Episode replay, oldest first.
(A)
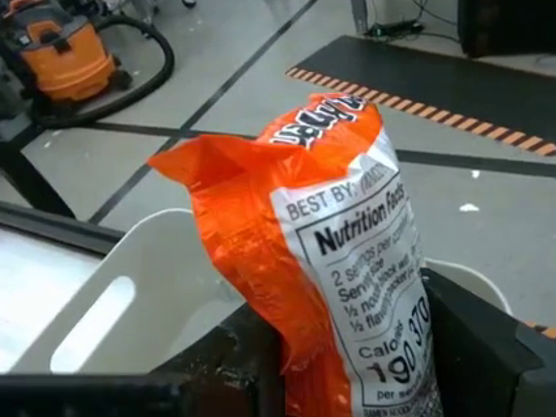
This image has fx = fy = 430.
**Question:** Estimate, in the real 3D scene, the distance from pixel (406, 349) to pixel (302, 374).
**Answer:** 0.019 m

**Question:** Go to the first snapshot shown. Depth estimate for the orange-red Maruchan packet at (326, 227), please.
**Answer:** About 0.064 m from the camera.

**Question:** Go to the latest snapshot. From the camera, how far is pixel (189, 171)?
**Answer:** 0.071 m.

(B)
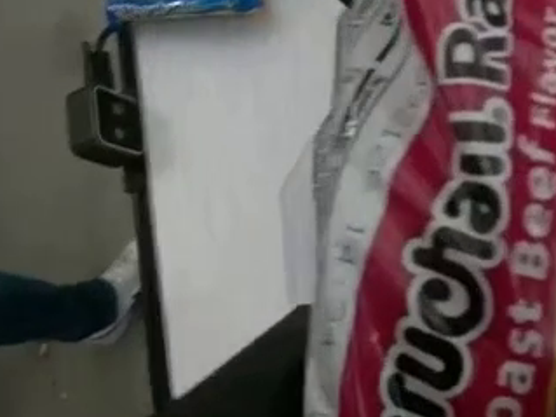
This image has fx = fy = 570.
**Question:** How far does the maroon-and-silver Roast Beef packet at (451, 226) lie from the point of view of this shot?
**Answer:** I'd estimate 0.065 m.

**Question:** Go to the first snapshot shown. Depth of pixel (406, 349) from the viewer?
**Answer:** About 0.070 m from the camera.

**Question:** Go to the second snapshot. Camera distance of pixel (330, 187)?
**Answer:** Its depth is about 0.077 m.

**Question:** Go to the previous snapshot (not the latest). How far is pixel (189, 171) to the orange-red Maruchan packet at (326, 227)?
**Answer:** It's about 0.025 m.

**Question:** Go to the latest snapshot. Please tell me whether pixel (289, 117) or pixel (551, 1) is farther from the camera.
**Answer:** That's pixel (289, 117).

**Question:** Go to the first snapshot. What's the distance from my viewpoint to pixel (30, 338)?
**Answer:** 0.314 m or so.

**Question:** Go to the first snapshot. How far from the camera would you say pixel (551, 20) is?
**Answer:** Approximately 1.807 m.

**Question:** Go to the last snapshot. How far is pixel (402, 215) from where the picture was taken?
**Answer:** I'd estimate 0.068 m.

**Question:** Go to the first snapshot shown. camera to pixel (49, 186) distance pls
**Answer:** Somewhere near 0.527 m.

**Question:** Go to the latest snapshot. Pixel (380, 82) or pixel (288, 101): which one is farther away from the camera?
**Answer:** Pixel (288, 101) is the more distant one.

